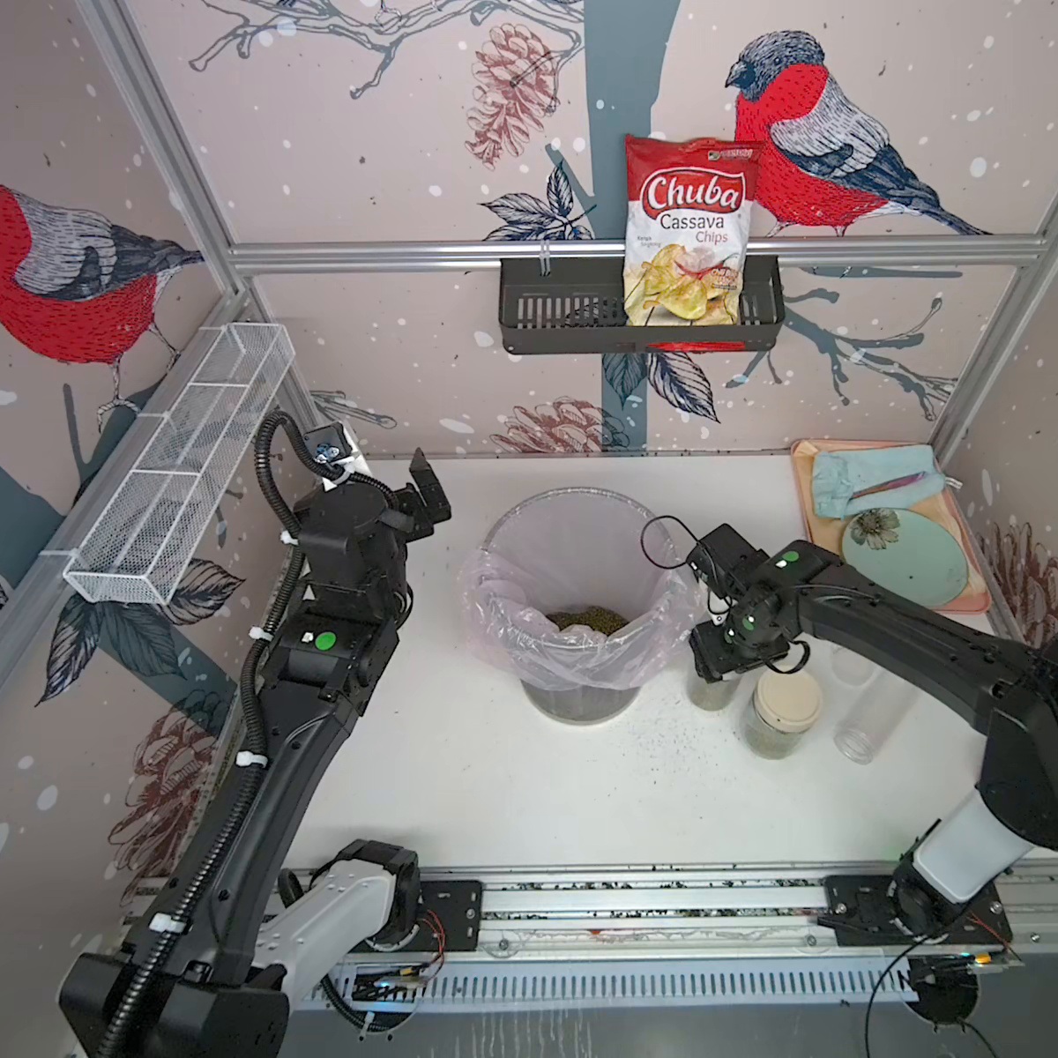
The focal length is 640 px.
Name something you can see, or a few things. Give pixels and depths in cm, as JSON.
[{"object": "white wire mesh shelf", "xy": [231, 375], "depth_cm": 92.4}, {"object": "teal folded cloth", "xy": [850, 480], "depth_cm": 118.5}, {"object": "mesh waste bin", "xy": [560, 707], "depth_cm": 86.0}, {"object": "mung beans in bin", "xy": [597, 618], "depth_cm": 99.7}, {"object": "red Chuba chips bag", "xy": [682, 263], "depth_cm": 89.0}, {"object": "iridescent pink utensil", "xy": [882, 486], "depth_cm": 120.4}]
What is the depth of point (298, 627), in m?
0.51
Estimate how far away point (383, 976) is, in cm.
71.8
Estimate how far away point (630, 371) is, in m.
1.16
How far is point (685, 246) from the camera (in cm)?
88.0
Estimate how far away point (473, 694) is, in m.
0.92
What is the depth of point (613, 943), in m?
0.73
